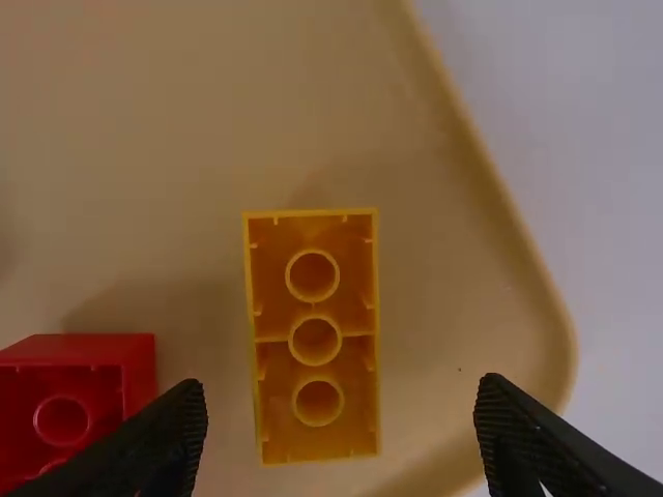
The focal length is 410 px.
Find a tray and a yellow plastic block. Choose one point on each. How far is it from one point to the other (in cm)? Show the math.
Tray: pixel (157, 119), depth ≈ 11.2 cm
Yellow plastic block: pixel (309, 259), depth ≈ 10.1 cm
Offset across the image ≈ 5.8 cm
Depth offset = 11.2 - 10.1 = 1.1 cm
Straight-line distance = √(offset across the image² + depth offset²) = √(5.8² + 1.1²) = 5.9 cm
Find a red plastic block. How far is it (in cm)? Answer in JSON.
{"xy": [69, 387], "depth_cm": 9.7}
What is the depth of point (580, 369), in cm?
13.5
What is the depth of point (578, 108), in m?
0.125
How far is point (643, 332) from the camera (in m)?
0.136
